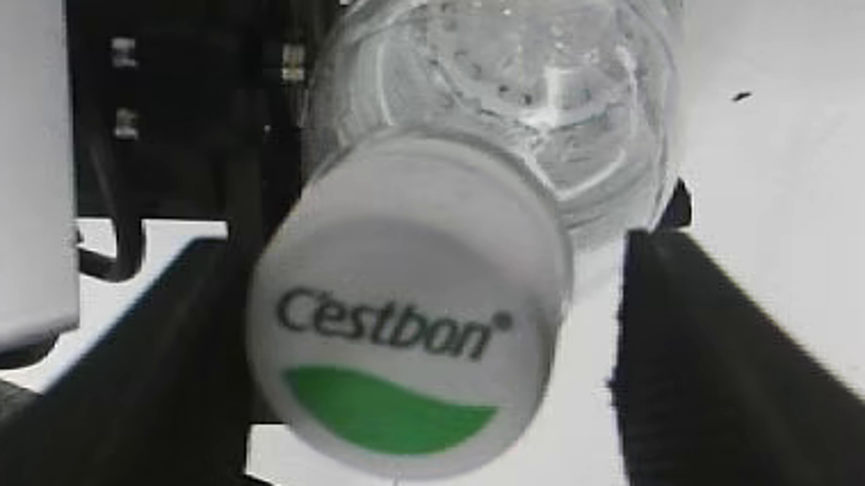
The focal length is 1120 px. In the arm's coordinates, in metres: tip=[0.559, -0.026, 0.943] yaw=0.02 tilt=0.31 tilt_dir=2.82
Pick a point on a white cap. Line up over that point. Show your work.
White cap: pixel (411, 284)
Where the gripper would land: (440, 318)
Error right in the image ≈ 0.001 m
Error up in the image ≈ 0.011 m
Image right, in the arm's axes = (cos(yaw), sin(yaw)) = (cos(0.02), sin(0.02)) = (1.000, 0.020)
Image up, in the arm's axes = (-sin(yaw), cos(yaw)) = (-0.020, 1.000)
Move = error right × image right + error up × image up = 0.001 × (1.000, 0.020) + 0.011 × (-0.020, 1.000) = (0.001, 0.011) m
Goal = tip + move = (0.559, -0.026) + (0.001, 0.011) = (0.560, -0.015) m
Distance to move = √(0.001² + 0.011²) = 0.011 m
Lined up before the move (within 0.02 m)? 0.011 < 0.02, so yes
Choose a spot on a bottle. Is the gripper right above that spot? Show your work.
Bottle: pixel (441, 245)
Where the gripper would land: (440, 318)
Error right in the image ≈ 0.003 m
Error up in the image ≈ 0.015 m
Image right, in the arm's axes = (cos(yaw), sin(yaw)) = (cos(0.02), sin(0.02)) = (1.000, 0.020)
Image up, in the arm's axes = (-sin(yaw), cos(yaw)) = (-0.020, 1.000)
Move = error right × image right + error up × image up = 0.003 × (1.000, 0.020) + 0.015 × (-0.020, 1.000) = (0.003, 0.015) m
Goal = tip + move = (0.559, -0.026) + (0.003, 0.015) = (0.562, -0.011) m
Distance to move = √(0.003² + 0.015²) = 0.015 m
Lined up (within 0.02 m)? 0.015 < 0.02, so yes
